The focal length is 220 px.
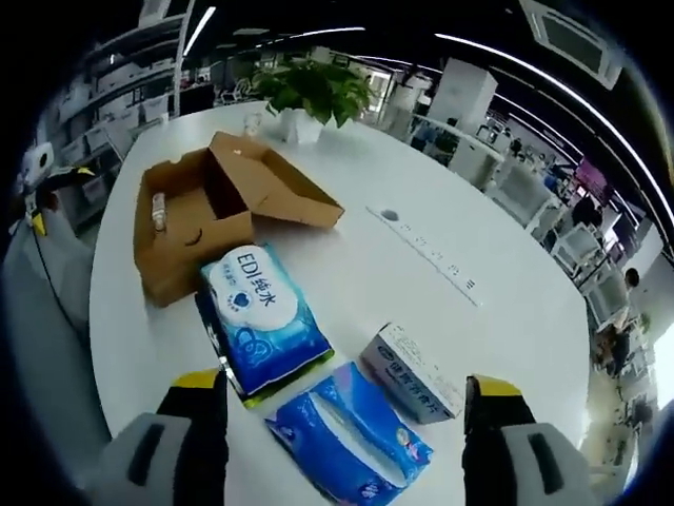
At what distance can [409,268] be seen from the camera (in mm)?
360

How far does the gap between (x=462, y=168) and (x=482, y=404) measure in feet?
10.628

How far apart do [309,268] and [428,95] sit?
20.006 feet

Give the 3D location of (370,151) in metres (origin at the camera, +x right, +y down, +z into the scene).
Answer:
(0.086, -0.436, 0.716)

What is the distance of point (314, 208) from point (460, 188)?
25.79 inches

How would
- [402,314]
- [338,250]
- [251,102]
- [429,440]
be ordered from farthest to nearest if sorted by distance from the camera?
[251,102] > [338,250] > [402,314] > [429,440]

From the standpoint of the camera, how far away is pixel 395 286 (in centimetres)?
32.7

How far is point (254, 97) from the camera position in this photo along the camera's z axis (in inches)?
148.72

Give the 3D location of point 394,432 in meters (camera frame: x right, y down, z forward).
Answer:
(0.040, 0.133, 0.146)

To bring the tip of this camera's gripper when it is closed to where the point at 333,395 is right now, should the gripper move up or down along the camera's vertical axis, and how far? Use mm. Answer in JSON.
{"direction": "down", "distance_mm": 45}

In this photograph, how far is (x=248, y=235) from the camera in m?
0.251

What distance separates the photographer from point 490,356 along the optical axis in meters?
0.275

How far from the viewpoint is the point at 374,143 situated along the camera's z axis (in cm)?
79.7

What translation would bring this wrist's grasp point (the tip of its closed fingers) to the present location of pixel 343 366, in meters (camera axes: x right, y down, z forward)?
(-0.013, 0.029, 0.059)

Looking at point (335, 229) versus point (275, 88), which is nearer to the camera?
point (335, 229)

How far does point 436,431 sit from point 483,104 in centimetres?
620.4

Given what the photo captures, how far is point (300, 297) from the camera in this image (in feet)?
0.716

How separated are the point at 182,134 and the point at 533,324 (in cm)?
135.8

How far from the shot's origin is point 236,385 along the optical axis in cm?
19.2

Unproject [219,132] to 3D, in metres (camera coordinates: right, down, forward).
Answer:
(-0.268, -0.295, 0.345)

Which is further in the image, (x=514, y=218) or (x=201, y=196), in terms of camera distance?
(x=514, y=218)

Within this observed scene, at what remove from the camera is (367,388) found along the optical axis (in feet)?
0.583

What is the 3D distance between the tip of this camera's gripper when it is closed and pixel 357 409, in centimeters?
6.2

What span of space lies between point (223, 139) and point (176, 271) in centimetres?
33.2

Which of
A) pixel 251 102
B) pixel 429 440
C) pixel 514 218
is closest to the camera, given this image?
pixel 429 440

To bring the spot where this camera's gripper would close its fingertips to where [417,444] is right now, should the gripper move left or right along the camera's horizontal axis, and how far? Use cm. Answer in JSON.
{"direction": "right", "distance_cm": 5.3}

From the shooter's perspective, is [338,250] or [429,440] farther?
[338,250]
